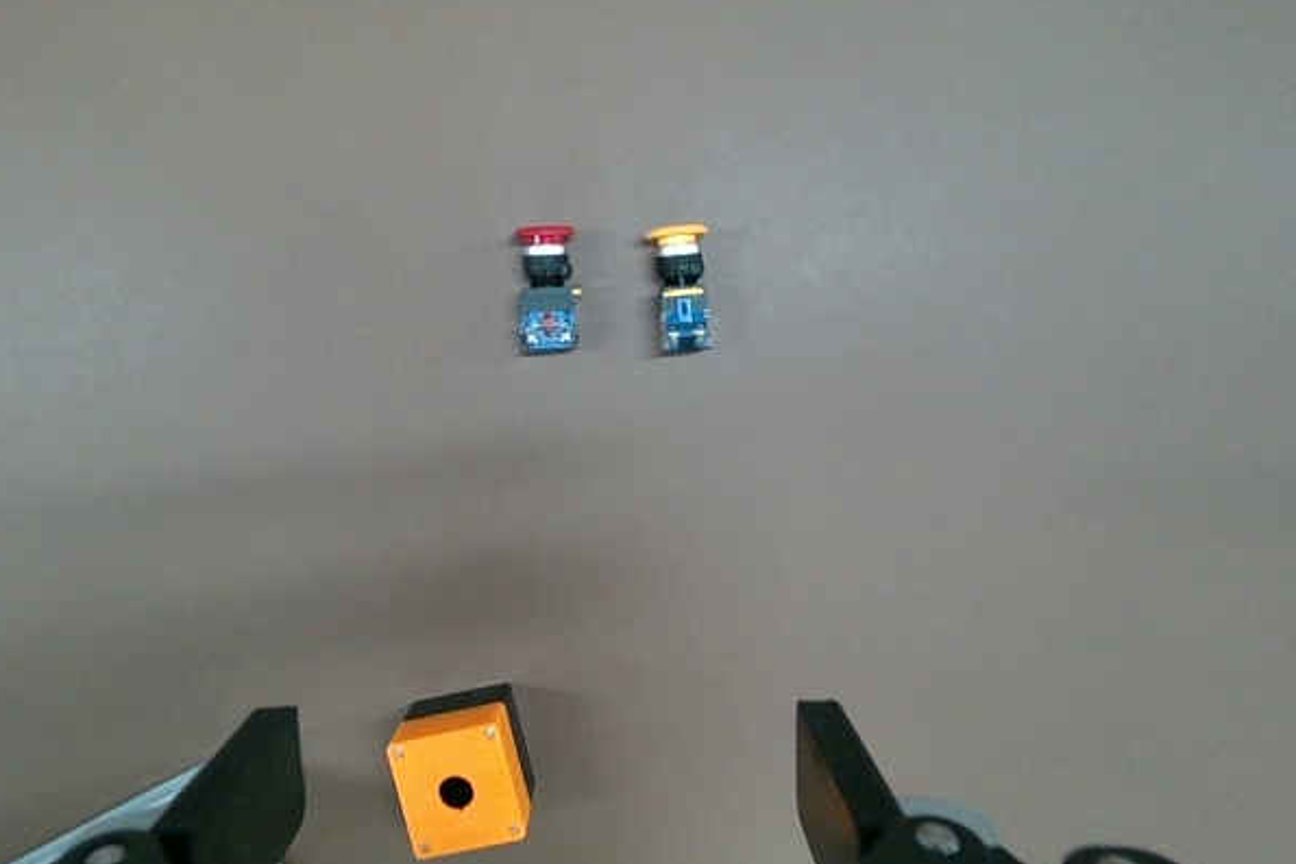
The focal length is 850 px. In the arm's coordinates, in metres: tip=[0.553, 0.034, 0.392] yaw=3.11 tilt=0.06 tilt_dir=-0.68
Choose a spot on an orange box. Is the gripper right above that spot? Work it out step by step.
Orange box: at (456, 756)
Spot straight below the gripper: (612, 455)
Error right in the image ≈ -0.096 m
Error up in the image ≈ -0.178 m
Image right, in the arm's axes = (cos(yaw), sin(yaw)) = (cos(3.11), sin(3.11)) = (-1.000, 0.032)
Image up, in the arm's axes = (-sin(yaw), cos(yaw)) = (-0.032, -1.000)
Move = error right · image right + error up · image up = -0.096 · (-1.000, 0.032) + (-0.178) · (-0.032, -1.000) = (0.102, 0.175) m
New position = tip + move = (0.553, 0.034) + (0.102, 0.175) = (0.655, 0.209) m
Length of the move = √(0.102² + 0.175²) = 0.203 m
Lined up (within 0.02 m)? 0.203 ≥ 0.02, so no
